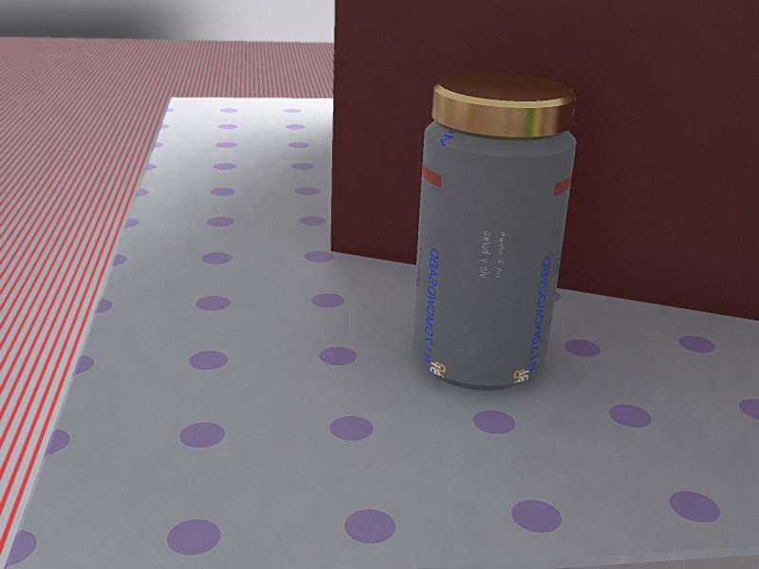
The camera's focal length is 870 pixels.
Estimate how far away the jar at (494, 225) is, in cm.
36.2
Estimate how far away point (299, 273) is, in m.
0.483
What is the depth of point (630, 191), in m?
0.445
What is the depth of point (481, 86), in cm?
34.5
